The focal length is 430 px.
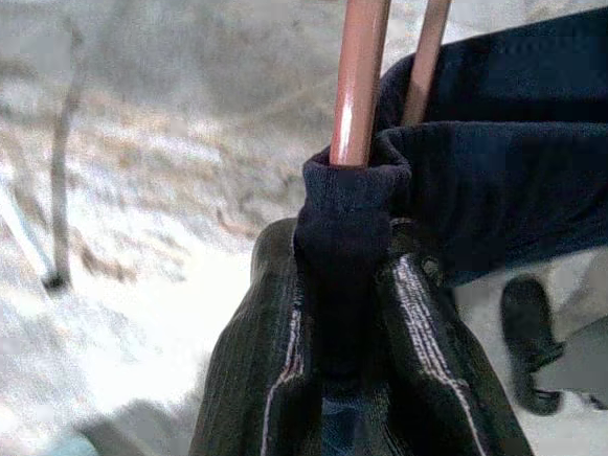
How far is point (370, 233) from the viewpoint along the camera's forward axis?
2.79 inches

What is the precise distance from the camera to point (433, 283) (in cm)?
6.6

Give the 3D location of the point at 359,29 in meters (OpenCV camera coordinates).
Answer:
(0.009, -0.031, 0.065)

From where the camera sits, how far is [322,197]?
0.072 metres

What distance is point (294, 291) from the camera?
0.065m

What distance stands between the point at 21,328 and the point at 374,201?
2.770 ft

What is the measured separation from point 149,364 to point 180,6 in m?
0.622

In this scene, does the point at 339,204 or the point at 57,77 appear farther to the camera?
the point at 57,77

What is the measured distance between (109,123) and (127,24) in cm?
18.3

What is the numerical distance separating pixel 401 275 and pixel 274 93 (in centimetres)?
69.1

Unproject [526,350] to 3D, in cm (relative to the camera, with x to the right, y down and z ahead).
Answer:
(34.9, 19.3, 65.3)

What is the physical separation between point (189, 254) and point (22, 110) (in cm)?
40.9

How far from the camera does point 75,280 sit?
720 mm

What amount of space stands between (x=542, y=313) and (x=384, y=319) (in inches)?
27.65

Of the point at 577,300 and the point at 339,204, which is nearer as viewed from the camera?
the point at 339,204

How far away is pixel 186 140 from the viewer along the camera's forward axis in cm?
72.1

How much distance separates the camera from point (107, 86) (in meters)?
0.736

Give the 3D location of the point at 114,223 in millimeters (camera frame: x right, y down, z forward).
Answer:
(-326, -8, 720)

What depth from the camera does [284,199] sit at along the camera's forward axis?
0.708 m

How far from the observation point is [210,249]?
0.700m

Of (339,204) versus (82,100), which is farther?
(82,100)
